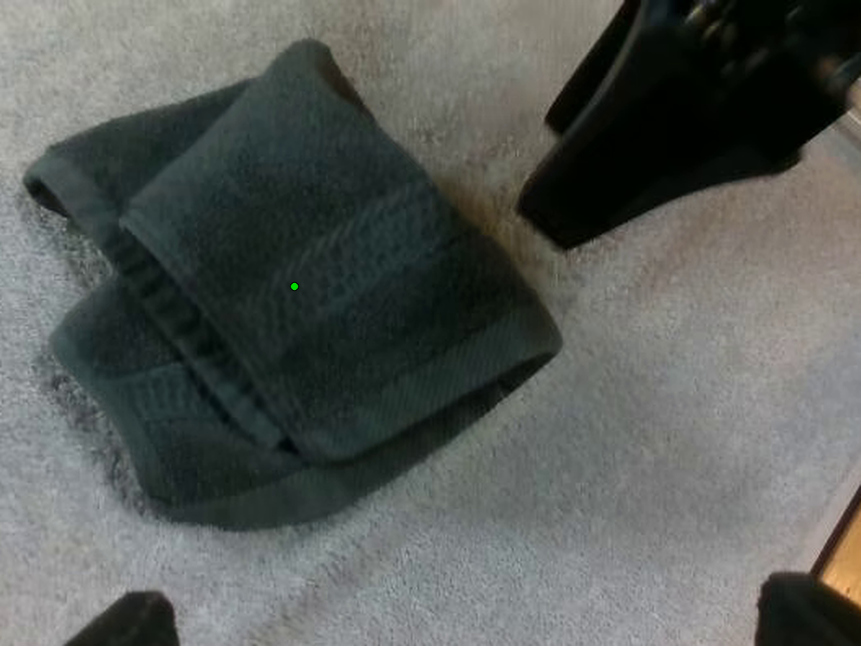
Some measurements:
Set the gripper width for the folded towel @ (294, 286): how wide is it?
143 millimeters.
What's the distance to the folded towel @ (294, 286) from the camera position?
340 millimeters.
